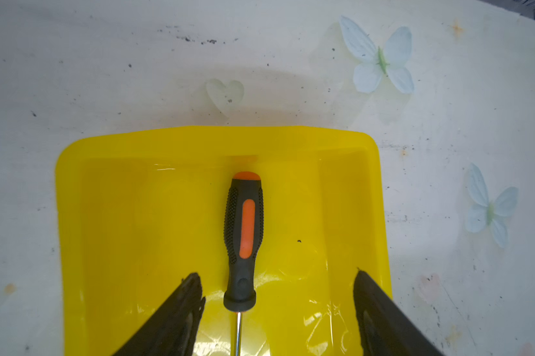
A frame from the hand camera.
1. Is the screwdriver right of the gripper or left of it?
left
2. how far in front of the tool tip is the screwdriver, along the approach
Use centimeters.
7.2
